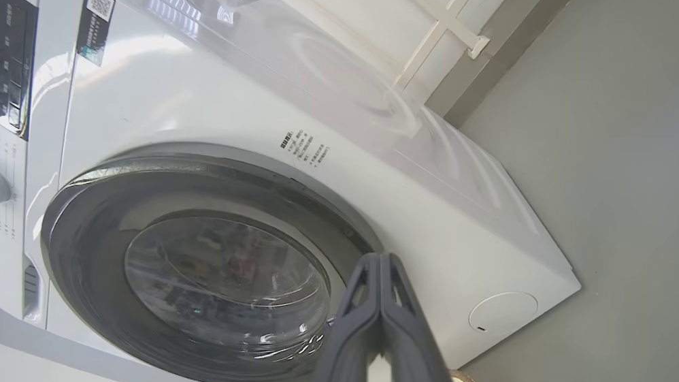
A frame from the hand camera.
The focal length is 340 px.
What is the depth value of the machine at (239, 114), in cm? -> 33.5 centimetres.
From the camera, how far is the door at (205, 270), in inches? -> 19.8 inches.
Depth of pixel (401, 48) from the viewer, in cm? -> 99.8 centimetres.
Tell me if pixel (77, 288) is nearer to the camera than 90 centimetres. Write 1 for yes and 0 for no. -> 1
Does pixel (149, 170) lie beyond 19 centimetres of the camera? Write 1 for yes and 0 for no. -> 1
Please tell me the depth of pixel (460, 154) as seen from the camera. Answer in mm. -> 535 millimetres.
